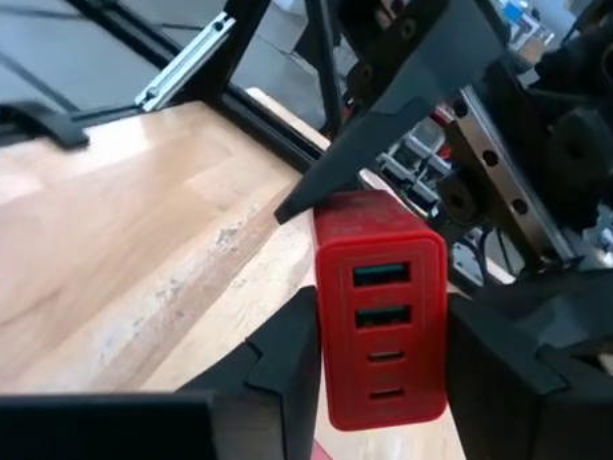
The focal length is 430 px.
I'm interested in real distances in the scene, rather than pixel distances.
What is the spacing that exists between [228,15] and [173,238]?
308 mm

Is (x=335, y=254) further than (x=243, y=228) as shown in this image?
No

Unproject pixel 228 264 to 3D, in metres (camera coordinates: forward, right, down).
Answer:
(0.350, -0.062, 0.028)

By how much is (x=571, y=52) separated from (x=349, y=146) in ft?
0.277

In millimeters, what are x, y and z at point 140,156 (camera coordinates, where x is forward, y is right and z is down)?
(396, -148, -66)

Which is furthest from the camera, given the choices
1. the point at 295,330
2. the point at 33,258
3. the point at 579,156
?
the point at 33,258

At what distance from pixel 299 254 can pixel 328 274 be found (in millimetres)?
332

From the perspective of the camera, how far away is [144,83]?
488 mm

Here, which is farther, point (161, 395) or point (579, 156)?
point (579, 156)

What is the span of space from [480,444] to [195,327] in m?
0.233

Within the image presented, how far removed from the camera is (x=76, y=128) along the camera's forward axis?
14.41 inches

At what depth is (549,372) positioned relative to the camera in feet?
0.198

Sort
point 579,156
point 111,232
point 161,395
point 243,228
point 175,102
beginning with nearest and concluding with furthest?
point 161,395 < point 579,156 < point 111,232 < point 243,228 < point 175,102

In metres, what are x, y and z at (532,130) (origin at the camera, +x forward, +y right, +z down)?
(0.138, 0.075, -0.033)

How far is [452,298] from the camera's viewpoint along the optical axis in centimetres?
9.5

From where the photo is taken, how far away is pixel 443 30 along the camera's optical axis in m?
0.118

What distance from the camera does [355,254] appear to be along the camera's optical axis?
3.35 inches

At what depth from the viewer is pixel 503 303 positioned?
0.135 meters

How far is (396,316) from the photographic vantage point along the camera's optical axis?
0.296 feet

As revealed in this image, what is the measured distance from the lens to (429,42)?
11.9cm

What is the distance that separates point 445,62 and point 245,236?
0.294 meters

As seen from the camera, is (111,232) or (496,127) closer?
(496,127)

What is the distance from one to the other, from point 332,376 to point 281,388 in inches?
1.29
